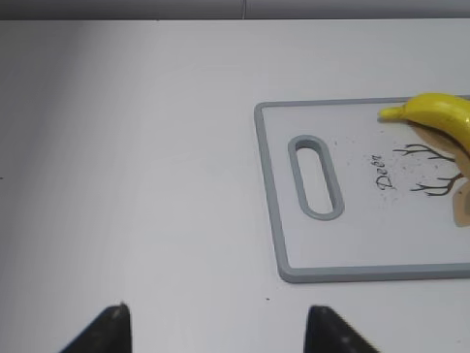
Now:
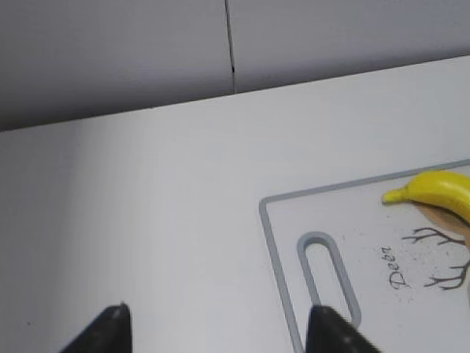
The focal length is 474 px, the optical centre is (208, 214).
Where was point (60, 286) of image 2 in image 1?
[39, 152]
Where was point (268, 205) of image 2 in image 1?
[265, 109]
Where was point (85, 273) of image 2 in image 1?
[68, 145]
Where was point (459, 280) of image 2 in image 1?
[445, 189]
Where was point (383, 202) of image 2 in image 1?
[379, 118]
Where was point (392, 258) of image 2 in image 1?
[382, 165]
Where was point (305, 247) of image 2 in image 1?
[296, 149]
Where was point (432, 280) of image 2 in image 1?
[419, 186]
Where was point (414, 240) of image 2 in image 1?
[405, 153]
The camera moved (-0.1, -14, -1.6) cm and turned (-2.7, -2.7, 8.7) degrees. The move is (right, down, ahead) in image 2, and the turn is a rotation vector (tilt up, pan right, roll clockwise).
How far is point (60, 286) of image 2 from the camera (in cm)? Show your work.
In image 1: (39, 152)
Lens distortion: small
With the camera's turn undone = (39, 152) rotated by (2.7, 2.7, -8.7) degrees = (54, 155)
Parallax in y = 155 − 286 = -131 px
Pixels from centre = 155 − 214 = -59 px
Depth = (focal length × move down − pixels from centre × move ahead) / parallax = (474 × (-14) − (-59) × (-1.6)) / (-131) = (-6636 − 94.4) / (-131) = -6730.4 / (-131) = 51.4 cm
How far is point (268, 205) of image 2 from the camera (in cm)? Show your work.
In image 1: (265, 109)
Lens distortion: small
With the camera's turn undone = (265, 109) rotated by (2.7, 2.7, -8.7) degrees = (270, 75)
Parallax in y = 75 − 205 = -130 px
Pixels from centre = 75 − 214 = -139 px
Depth = (focal length × move down − pixels from centre × move ahead) / parallax = (474 × (-14) − (-139) × (-1.6)) / (-130) = (-6636 − 222.4) / (-130) = -6858.4 / (-130) = 52.8 cm
